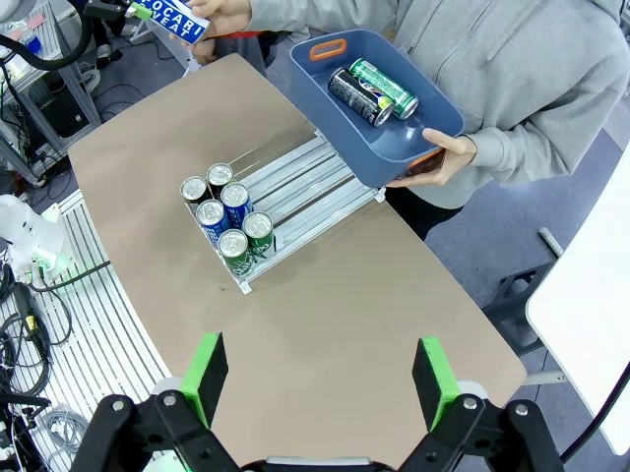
direct distance the spot at (228, 107)–the dispenser at (306, 181)	31.8 cm
greater camera distance (the dispenser at (306, 181), the spot at (58, 82))	the spot at (58, 82)
d(the spot at (58, 82), the spot at (567, 113))	266.2 cm
depth to the spot at (533, 333)	159.0 cm
depth to the spot at (567, 113)	45.7 cm
the spot at (200, 266) camera depth	72.1 cm
the spot at (511, 227) z distance from camera	181.4 cm
depth at the spot at (228, 107)	88.3 cm
